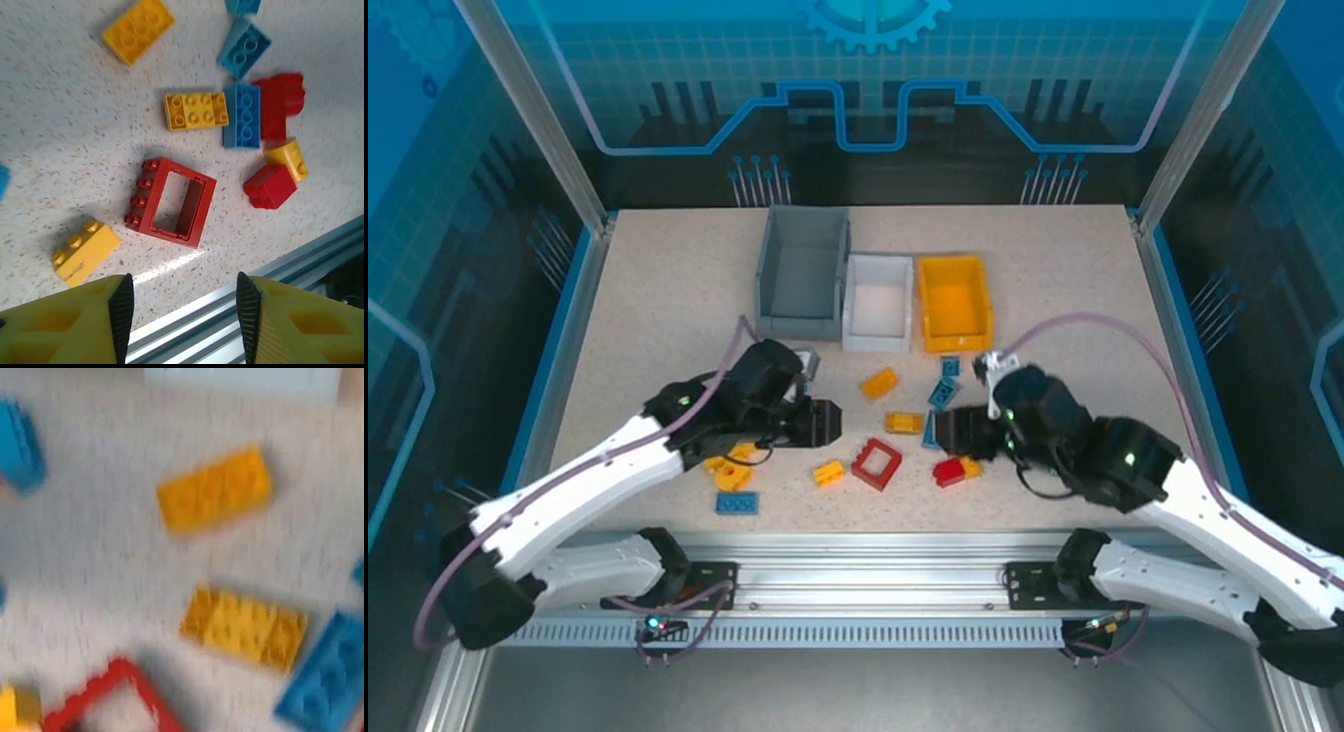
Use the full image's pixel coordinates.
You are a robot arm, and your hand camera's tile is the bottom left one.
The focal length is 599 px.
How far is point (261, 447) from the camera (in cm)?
36.2
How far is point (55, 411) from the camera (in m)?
0.436
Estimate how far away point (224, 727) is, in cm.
32.1
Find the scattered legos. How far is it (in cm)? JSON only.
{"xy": [242, 626], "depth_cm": 31.4}
